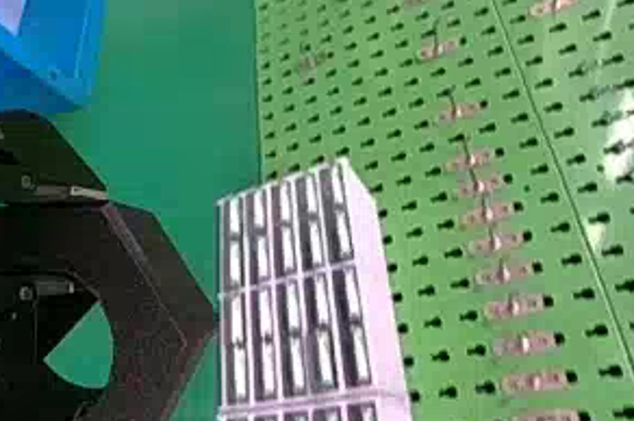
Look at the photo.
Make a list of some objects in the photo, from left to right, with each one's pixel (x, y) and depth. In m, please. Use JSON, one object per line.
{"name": "metal pegboard hook", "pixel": [311, 59], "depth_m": 1.001}
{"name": "metal pegboard hook", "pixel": [437, 48], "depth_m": 0.859}
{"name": "metal pegboard hook", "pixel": [504, 274], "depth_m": 0.666}
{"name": "metal pegboard hook", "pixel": [515, 304], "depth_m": 0.645}

